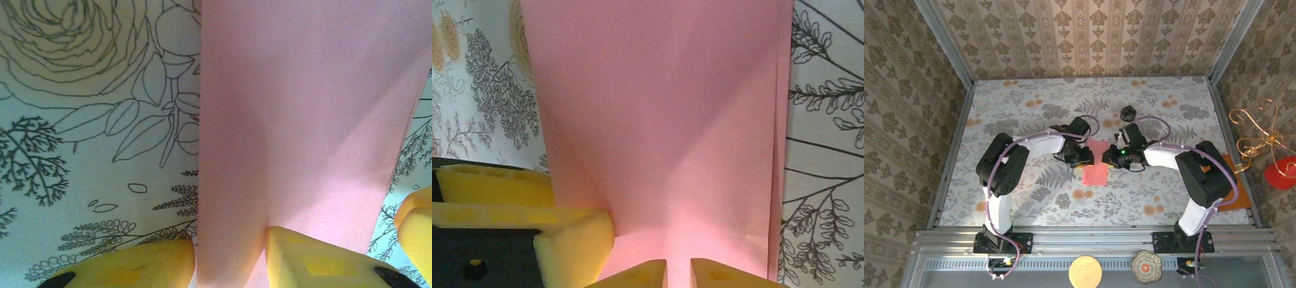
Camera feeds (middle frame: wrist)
- By how much should the gripper move forward to bring its tips level with the pink paper at (654,65)?
- 1.3 inches.
- In which direction and by how much should the end effector translate sideways to align with the pink paper at (654,65)?
- 0.3 inches left.
- Operator here: in the gripper camera, should I jog up or down to aim at the pink paper at (654,65)?
- Up.
